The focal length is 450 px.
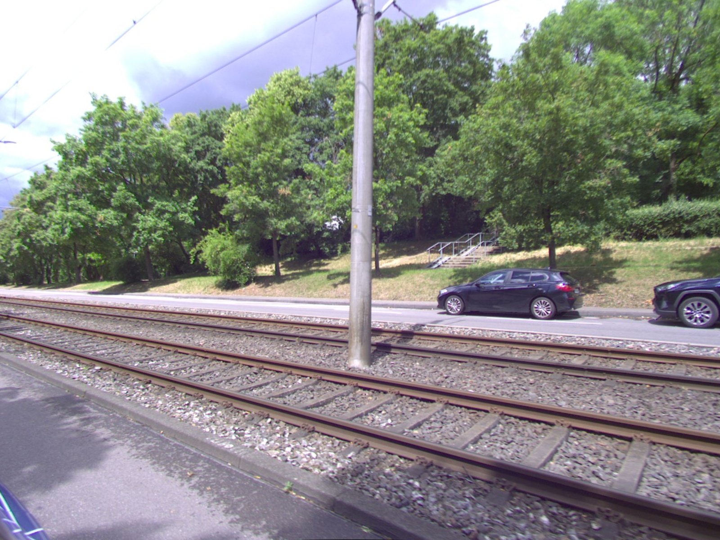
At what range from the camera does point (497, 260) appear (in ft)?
82.1

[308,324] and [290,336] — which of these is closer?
[290,336]

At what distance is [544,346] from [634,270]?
10.8 meters

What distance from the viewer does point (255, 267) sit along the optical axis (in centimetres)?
2814

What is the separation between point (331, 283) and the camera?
23.9 metres

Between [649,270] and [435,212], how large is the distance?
24049 mm

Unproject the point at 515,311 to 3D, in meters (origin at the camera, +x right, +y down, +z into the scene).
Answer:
(4.48, 1.16, 13.03)

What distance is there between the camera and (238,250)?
2751cm

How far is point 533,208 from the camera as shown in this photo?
16032 mm

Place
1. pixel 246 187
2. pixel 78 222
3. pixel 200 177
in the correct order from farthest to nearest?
pixel 200 177 → pixel 78 222 → pixel 246 187

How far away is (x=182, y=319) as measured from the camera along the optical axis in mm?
14775

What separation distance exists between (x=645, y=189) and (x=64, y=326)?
2768 cm

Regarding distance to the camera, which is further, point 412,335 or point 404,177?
point 404,177

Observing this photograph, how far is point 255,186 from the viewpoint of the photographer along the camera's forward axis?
1009 inches

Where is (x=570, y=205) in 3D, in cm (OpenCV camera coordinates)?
(703, -208, 1507)

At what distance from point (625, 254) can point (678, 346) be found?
15.2 m

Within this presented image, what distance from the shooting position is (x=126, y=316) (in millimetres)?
14642

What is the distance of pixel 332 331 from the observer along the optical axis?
10989 millimetres

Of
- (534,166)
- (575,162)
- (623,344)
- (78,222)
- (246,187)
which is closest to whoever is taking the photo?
(623,344)

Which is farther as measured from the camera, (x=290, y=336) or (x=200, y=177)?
(x=200, y=177)

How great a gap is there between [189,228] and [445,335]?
119 ft

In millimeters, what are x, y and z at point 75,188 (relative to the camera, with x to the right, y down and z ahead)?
(-21354, -5941, 33378)

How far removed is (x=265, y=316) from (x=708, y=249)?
18378 mm
